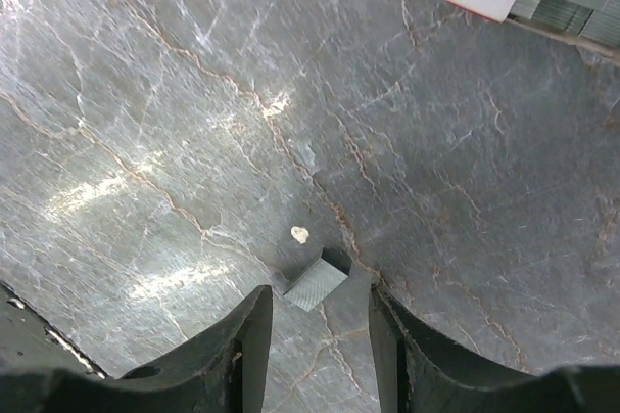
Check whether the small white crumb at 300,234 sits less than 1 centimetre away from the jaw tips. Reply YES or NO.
NO

